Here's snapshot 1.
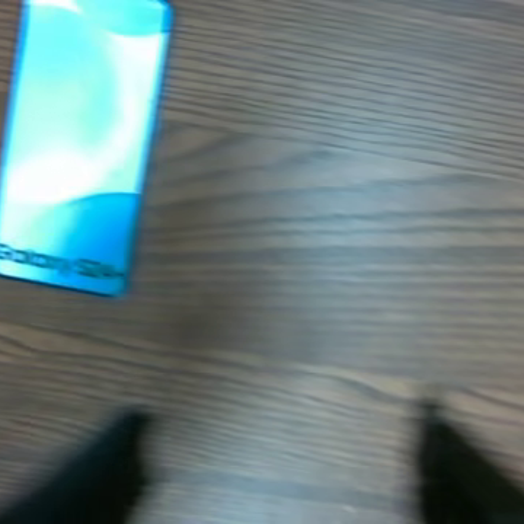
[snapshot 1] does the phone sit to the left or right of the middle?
left
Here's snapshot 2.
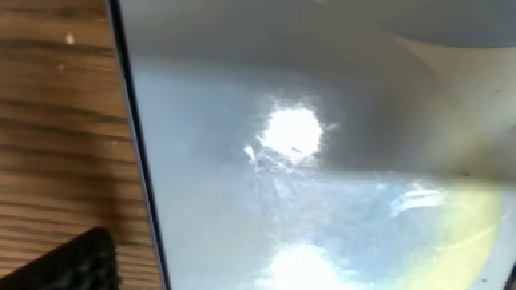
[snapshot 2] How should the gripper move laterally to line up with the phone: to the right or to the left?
right
